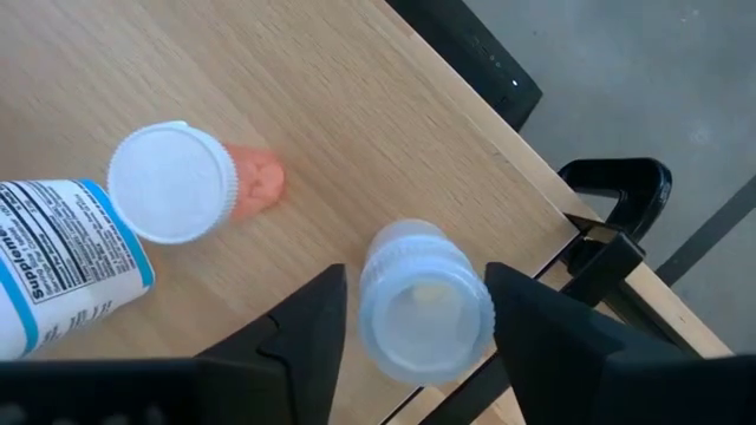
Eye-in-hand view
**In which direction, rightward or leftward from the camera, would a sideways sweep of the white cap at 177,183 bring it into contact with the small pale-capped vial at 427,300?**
Rightward

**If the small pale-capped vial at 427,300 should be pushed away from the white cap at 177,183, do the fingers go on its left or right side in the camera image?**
Left

